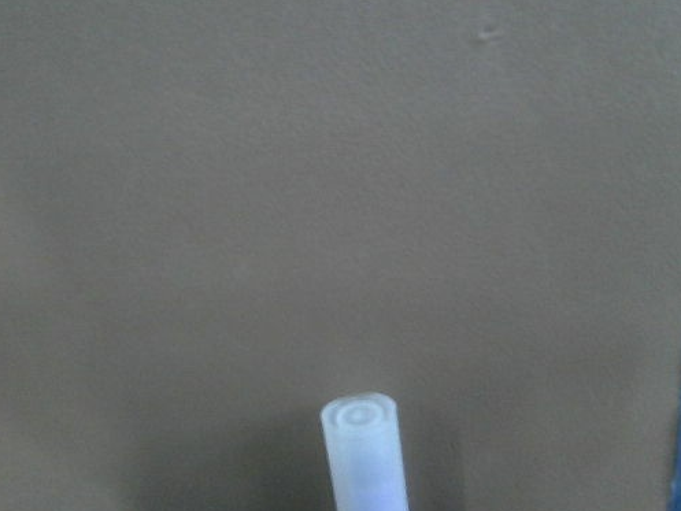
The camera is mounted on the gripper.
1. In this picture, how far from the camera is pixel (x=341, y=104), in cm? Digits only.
11.8
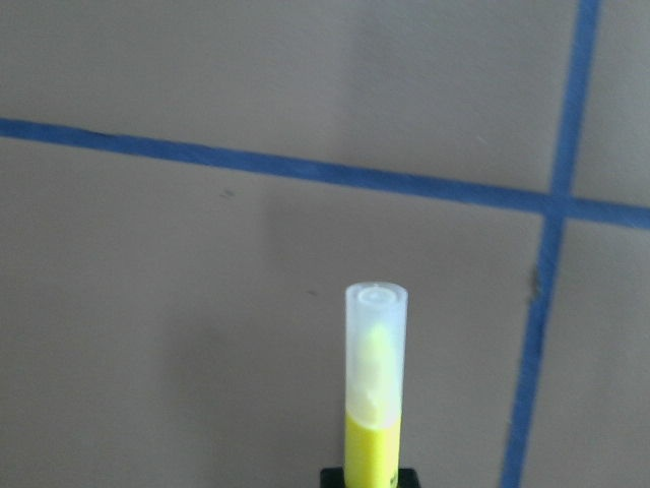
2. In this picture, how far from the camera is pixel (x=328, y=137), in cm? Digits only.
23.2
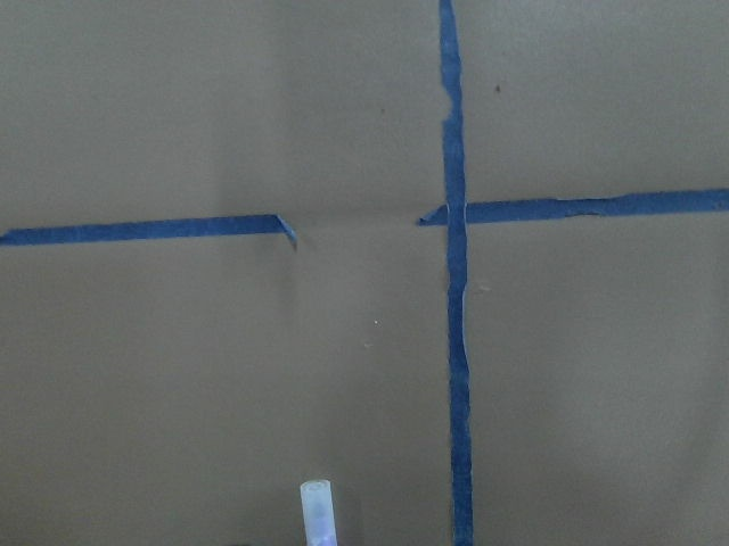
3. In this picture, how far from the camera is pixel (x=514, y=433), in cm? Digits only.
25.3
